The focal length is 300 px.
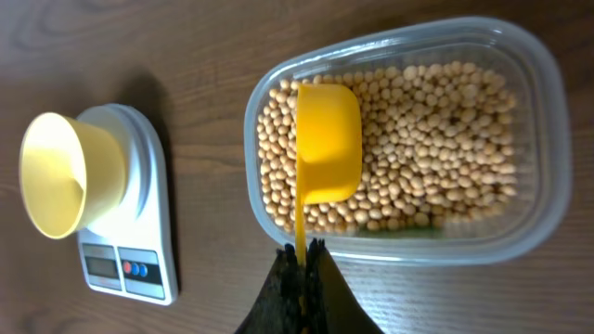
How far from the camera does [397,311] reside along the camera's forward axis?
222 mm

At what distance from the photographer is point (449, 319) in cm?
20.6

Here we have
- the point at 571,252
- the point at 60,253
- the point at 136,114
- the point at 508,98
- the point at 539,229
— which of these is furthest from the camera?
the point at 60,253

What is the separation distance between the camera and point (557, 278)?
7.08 inches

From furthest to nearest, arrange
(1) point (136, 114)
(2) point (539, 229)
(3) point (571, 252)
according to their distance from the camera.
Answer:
1. (1) point (136, 114)
2. (3) point (571, 252)
3. (2) point (539, 229)

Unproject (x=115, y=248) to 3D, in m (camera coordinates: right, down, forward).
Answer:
(-0.204, 0.094, 0.341)

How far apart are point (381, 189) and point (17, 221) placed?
0.608 meters

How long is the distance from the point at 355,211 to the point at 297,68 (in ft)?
0.297

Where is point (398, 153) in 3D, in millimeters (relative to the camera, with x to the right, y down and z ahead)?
(60, -7, 173)

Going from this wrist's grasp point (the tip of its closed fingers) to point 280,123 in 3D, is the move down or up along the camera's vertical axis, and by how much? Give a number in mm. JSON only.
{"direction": "up", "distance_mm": 60}

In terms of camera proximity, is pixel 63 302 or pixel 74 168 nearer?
pixel 74 168

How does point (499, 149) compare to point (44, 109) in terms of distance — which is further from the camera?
point (44, 109)

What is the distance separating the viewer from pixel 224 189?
11.56 inches

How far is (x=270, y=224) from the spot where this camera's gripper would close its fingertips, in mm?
91

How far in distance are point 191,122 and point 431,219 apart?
0.244 metres

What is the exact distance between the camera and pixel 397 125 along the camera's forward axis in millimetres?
172

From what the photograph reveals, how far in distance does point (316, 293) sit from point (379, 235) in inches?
4.33

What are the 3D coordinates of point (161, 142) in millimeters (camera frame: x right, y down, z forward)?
(-146, -25, 332)

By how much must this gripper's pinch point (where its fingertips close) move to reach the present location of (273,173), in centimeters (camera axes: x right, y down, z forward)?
(-1.3, -3.0, 9.2)

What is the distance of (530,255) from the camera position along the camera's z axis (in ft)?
0.609

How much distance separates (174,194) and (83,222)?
0.084m

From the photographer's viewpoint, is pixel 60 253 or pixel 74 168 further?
pixel 60 253

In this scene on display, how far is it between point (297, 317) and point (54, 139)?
357 mm

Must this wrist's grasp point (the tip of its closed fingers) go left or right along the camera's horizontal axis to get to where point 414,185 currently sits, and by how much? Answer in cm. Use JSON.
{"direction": "right", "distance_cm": 6.8}

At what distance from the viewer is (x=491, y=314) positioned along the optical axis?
0.640 feet

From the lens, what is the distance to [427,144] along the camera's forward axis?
0.169 metres

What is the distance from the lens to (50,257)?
0.449 m
